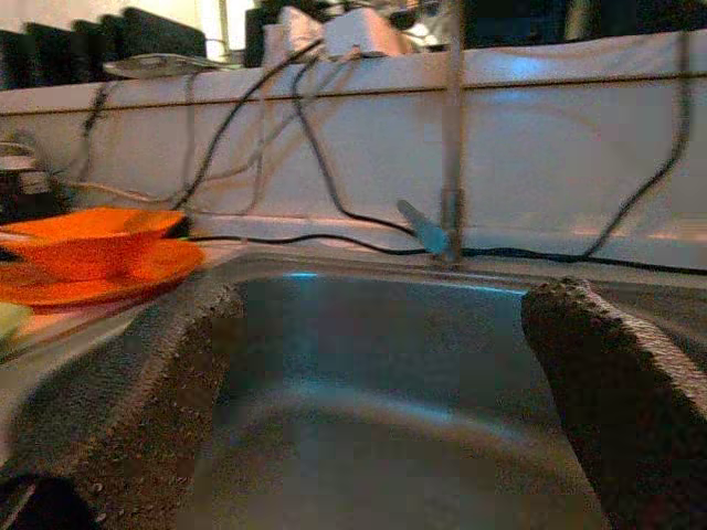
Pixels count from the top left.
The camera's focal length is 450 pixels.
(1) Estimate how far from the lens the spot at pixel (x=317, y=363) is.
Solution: roughly 52.5 cm
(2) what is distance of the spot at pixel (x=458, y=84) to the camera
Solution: roughly 44.0 cm
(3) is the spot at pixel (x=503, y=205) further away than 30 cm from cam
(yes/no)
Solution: yes
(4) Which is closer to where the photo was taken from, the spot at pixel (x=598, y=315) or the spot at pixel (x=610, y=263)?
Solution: the spot at pixel (x=598, y=315)
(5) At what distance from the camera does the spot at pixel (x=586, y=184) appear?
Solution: roughly 46.5 cm
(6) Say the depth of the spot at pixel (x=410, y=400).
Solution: roughly 49.9 cm
